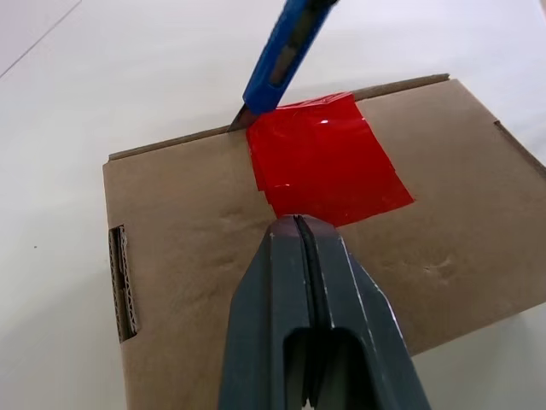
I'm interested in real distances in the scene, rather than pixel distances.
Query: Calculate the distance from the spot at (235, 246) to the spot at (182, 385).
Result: In the real scene, the spot at (235, 246) and the spot at (182, 385) are separated by 0.040m, point to point.
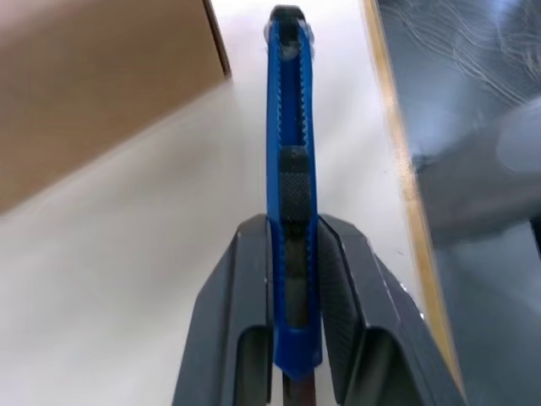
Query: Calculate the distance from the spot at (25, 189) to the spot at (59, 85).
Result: In the real scene, the spot at (25, 189) and the spot at (59, 85) are separated by 0.050m, point to point.
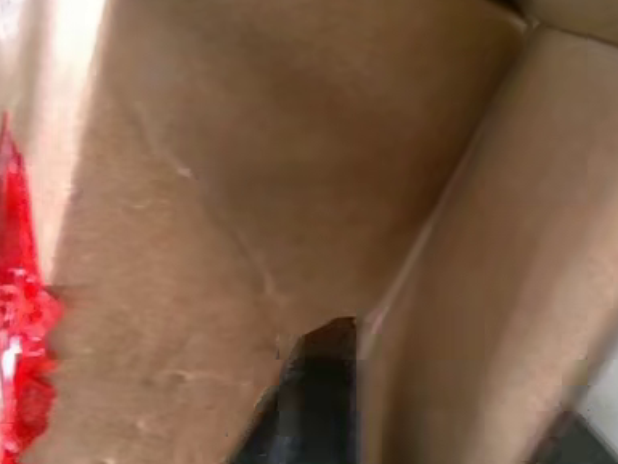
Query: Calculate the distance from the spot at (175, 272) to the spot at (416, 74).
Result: In the real scene, the spot at (175, 272) and the spot at (416, 74) are separated by 0.039m, point to point.
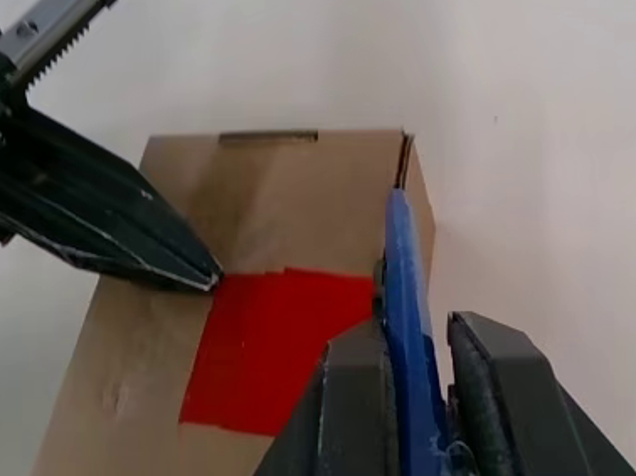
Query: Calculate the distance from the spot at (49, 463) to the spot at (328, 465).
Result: In the real scene, the spot at (49, 463) and the spot at (328, 465) are separated by 0.134m, point to point.
